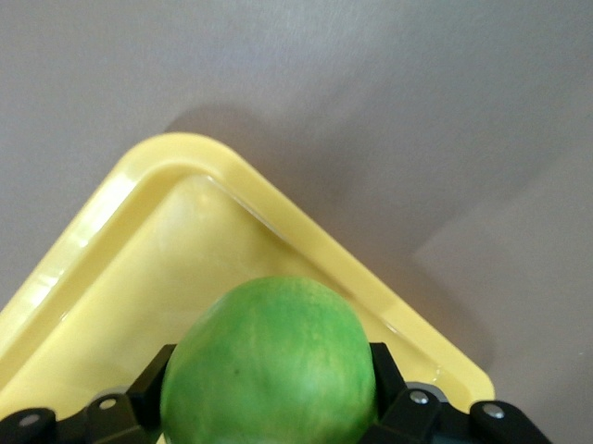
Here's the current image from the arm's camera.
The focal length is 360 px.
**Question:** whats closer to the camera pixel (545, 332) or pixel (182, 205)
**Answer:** pixel (182, 205)

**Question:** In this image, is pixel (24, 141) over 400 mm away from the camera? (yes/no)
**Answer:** No

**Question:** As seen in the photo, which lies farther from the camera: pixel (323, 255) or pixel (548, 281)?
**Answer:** pixel (548, 281)

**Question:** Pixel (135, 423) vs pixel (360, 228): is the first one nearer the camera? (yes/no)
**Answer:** Yes

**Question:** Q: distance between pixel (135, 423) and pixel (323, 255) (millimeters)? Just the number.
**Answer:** 101

